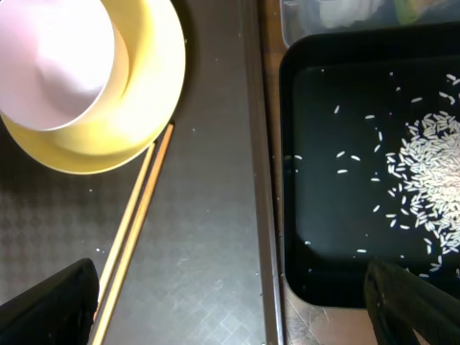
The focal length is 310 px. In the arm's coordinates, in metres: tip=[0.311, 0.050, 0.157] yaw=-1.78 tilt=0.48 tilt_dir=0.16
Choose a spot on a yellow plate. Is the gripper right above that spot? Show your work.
Yellow plate: pixel (84, 149)
Spot straight below the gripper: (264, 217)
Error right in the picture ~ -0.164 m
Error up in the picture ~ 0.058 m
Picture right, in the arm's axes = (cos(yaw), sin(yaw)) = (cos(-1.78), sin(-1.78)) = (-0.208, -0.978)
Picture up, in the arm's axes = (-sin(yaw), cos(yaw)) = (0.978, -0.208)
Move = error right * picture right + error up * picture up = -0.164 * (-0.208, -0.978) + 0.058 * (0.978, -0.208) = (0.091, 0.148) m
New position = tip + move = (0.311, 0.050) + (0.091, 0.148) = (0.402, 0.198) m
Length of the move = sqrt(0.091**2 + 0.148**2) = 0.174 m
Lined up (within 0.02 m)? 0.174 >= 0.02, so no
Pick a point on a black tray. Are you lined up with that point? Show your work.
Black tray: pixel (337, 66)
Spot straight below the gripper: (264, 217)
Error right in the picture ~ 0.058 m
Error up in the picture ~ 0.120 m
Picture right, in the arm's axes = (cos(yaw), sin(yaw)) = (cos(-1.78), sin(-1.78)) = (-0.208, -0.978)
Picture up, in the arm's axes = (-sin(yaw), cos(yaw)) = (0.978, -0.208)
Move = error right * picture right + error up * picture up = 0.058 * (-0.208, -0.978) + 0.120 * (0.978, -0.208) = (0.105, -0.082) m
New position = tip + move = (0.311, 0.050) + (0.105, -0.082) = (0.416, -0.032) m
Length of the move = sqrt(0.105**2 + (-0.082)**2) = 0.133 m
Lined up (within 0.02 m)? 0.133 >= 0.02, so no
